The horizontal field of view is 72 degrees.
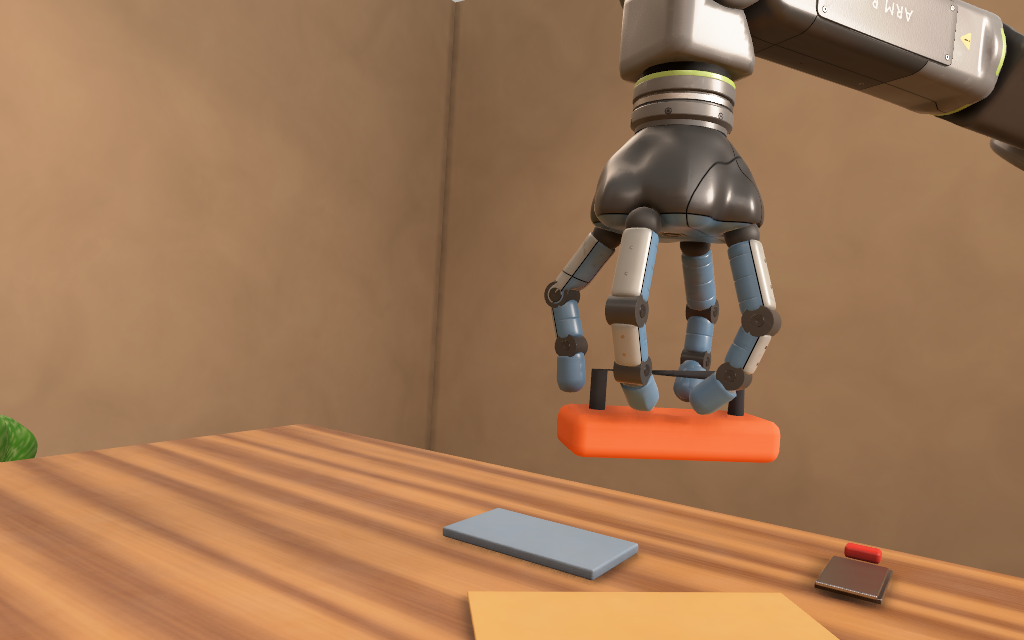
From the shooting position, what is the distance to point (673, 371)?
0.433 metres

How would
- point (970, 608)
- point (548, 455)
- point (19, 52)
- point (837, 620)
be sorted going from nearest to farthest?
point (837, 620) → point (970, 608) → point (19, 52) → point (548, 455)

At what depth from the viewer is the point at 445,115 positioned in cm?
392.4

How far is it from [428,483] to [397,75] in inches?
127.00

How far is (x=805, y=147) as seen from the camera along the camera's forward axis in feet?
9.459

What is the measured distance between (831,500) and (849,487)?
0.089 meters

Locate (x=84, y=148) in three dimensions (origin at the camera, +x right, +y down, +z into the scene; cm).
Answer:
(-145.3, -58.3, 238.6)

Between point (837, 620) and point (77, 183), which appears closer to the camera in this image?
point (837, 620)

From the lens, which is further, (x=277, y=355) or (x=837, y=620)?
(x=277, y=355)

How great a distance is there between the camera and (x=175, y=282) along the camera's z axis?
2.681 meters

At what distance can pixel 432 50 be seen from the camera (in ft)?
12.476

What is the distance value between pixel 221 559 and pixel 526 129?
337.2 centimetres

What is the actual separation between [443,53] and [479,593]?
12.518ft

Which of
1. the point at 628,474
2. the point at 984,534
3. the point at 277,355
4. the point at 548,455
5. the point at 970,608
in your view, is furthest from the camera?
the point at 548,455

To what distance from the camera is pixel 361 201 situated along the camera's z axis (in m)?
3.442

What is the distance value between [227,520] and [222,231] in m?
2.487

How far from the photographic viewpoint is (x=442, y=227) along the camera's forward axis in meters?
3.957

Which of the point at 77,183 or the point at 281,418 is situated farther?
the point at 281,418

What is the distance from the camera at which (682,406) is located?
315.5 cm

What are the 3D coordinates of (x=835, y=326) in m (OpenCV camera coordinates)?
(1.294, 0.026, 2.807)

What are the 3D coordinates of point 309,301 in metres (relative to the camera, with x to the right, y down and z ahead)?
(-0.928, -0.085, 3.215)

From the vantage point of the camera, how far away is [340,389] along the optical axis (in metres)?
3.403

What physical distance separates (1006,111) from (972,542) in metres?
2.597
